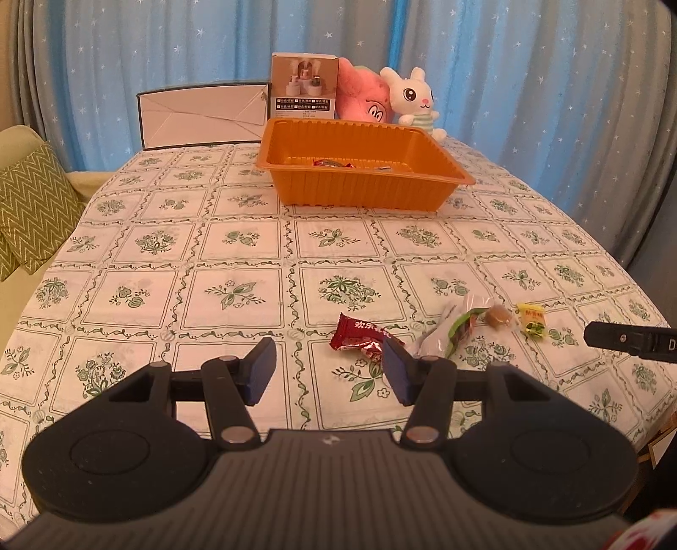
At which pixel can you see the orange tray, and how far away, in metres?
[360, 193], 0.386 metres

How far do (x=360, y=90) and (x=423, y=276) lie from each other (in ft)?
1.60

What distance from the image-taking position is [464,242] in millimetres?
367

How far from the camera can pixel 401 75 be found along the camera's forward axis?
74.0 cm

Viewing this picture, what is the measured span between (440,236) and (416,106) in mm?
383

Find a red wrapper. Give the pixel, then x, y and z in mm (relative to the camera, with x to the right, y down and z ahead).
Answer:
(363, 336), at (24, 50, 226)

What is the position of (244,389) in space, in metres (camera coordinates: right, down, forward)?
(-0.026, 0.037, 0.088)

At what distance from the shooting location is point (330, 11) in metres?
0.67

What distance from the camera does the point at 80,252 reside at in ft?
0.94

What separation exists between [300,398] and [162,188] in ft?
1.22

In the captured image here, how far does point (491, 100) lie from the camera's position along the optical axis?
31.38 inches

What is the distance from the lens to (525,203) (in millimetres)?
494

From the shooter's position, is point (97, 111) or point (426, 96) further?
point (97, 111)

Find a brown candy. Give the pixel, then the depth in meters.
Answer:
(497,316), 0.255 meters

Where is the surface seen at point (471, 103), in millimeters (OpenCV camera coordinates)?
(440, -515, 821)

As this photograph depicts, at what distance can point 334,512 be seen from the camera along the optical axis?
0.04 m

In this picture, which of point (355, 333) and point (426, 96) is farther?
point (426, 96)

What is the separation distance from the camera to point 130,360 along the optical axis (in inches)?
7.85

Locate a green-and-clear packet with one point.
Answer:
(455, 332)

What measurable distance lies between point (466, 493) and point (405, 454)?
16 millimetres

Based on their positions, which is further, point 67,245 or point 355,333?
point 67,245
